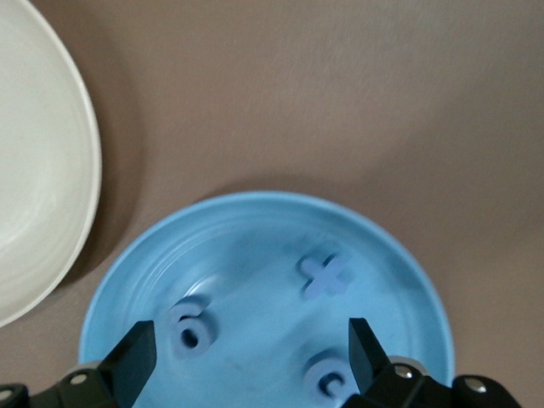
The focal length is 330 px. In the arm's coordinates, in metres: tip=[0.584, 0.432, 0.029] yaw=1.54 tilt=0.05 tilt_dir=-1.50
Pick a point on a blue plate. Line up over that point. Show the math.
Blue plate: at (278, 267)
Going straight down, the gripper lands at: (257, 300)
Error right in the picture ≈ 0.012 m
Error up in the picture ≈ 0.020 m
Picture right, in the arm's axes = (cos(yaw), sin(yaw)) = (cos(1.54), sin(1.54)) = (0.031, 1.000)
Picture up, in the arm's axes = (-sin(yaw), cos(yaw)) = (-1.000, 0.031)
Move = error right * picture right + error up * picture up = 0.012 * (0.031, 1.000) + 0.020 * (-1.000, 0.031) = (-0.020, 0.013) m
Target = tip + move = (0.584, 0.432) + (-0.020, 0.013) = (0.564, 0.445) m
Distance to move = sqrt((-0.020)^2 + 0.013^2) = 0.024 m
Already lined up (within 0.02 m)? 0.024 >= 0.02, so no
